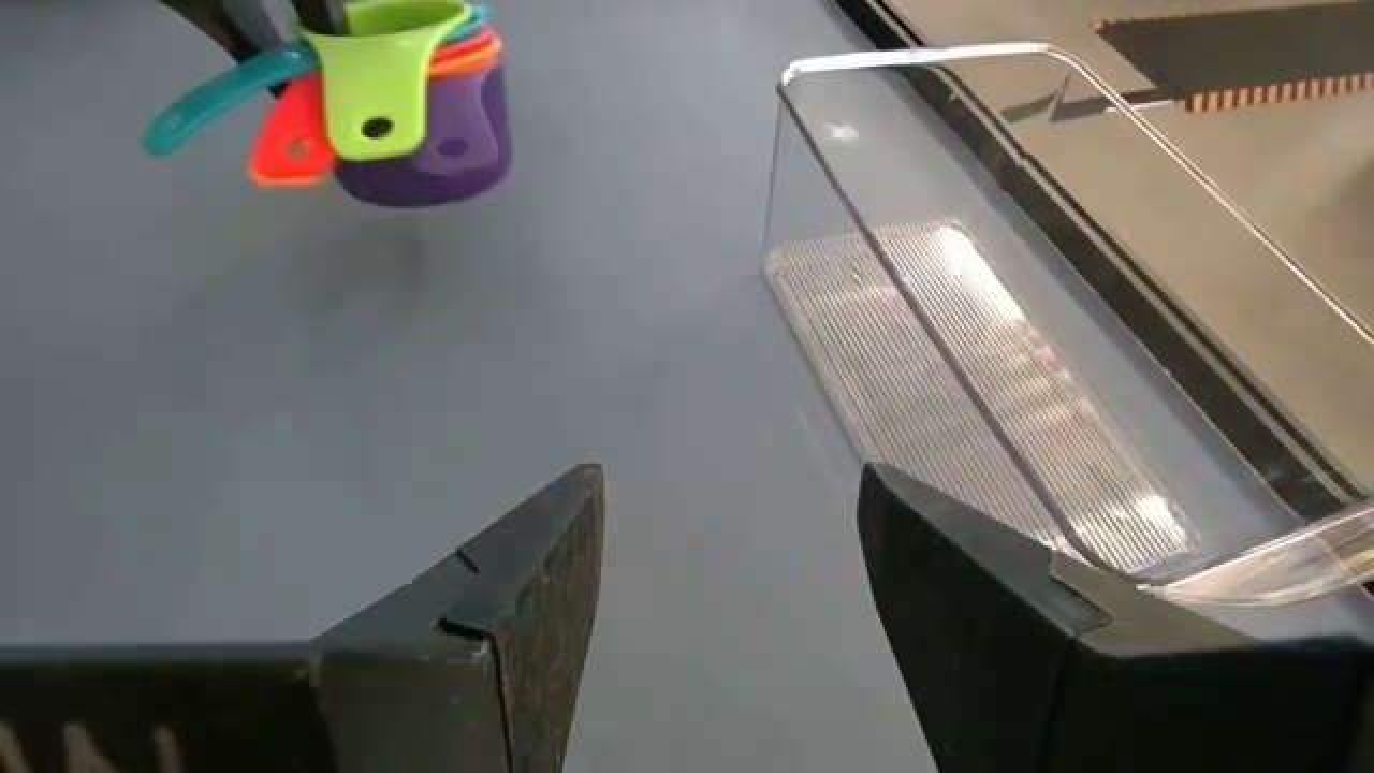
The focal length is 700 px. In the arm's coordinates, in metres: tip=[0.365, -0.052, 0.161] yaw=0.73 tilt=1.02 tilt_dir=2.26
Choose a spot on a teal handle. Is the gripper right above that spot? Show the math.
Teal handle: pixel (284, 63)
Going straight down, the gripper lands at: (679, 734)
Error right in the image ≈ -0.148 m
Error up in the image ≈ 0.189 m
Image right, in the arm's axes = (cos(yaw), sin(yaw)) = (cos(0.73), sin(0.73)) = (0.745, 0.667)
Image up, in the arm's axes = (-sin(yaw), cos(yaw)) = (-0.667, 0.745)
Move = error right × image right + error up × image up = -0.148 × (0.745, 0.667) + 0.189 × (-0.667, 0.745) = (-0.236, 0.042) m
Target = tip + move = (0.365, -0.052) + (-0.236, 0.042) = (0.129, -0.010) m
Distance to move = √((-0.236)² + 0.042²) = 0.240 m
Lined up (within 0.02 m)? 0.240 ≥ 0.02, so no
